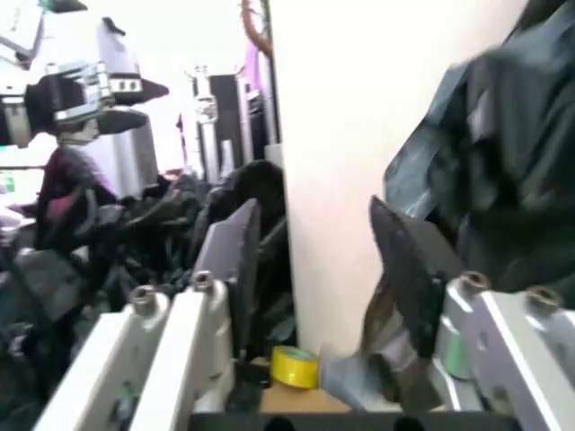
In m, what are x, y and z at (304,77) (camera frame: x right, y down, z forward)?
(0.045, -0.226, 0.630)

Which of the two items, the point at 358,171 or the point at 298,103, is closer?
the point at 358,171

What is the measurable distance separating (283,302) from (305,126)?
0.391 meters

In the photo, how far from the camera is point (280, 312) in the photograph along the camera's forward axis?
0.841 meters

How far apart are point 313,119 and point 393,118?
206 millimetres

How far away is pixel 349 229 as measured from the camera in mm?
564

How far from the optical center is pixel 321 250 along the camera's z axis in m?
0.653

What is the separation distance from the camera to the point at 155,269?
76.6cm

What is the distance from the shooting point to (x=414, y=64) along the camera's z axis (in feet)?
1.341

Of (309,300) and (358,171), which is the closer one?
(358,171)

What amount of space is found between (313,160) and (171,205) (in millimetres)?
385

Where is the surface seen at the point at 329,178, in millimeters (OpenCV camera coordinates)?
(94, -60, 600)

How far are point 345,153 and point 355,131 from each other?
3.9 cm

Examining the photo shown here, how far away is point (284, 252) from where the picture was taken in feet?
2.750

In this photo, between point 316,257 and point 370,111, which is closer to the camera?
point 370,111

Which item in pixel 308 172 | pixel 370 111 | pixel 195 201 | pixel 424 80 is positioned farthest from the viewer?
pixel 195 201

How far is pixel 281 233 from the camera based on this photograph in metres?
0.834

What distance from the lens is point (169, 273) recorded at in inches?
30.67

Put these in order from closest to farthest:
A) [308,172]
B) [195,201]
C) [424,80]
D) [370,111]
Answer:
[424,80]
[370,111]
[308,172]
[195,201]

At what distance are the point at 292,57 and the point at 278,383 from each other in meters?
0.582

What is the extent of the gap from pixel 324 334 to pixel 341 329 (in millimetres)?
72

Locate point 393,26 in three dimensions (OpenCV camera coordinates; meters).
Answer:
(0.163, -0.212, 0.429)

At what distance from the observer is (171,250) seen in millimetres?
780
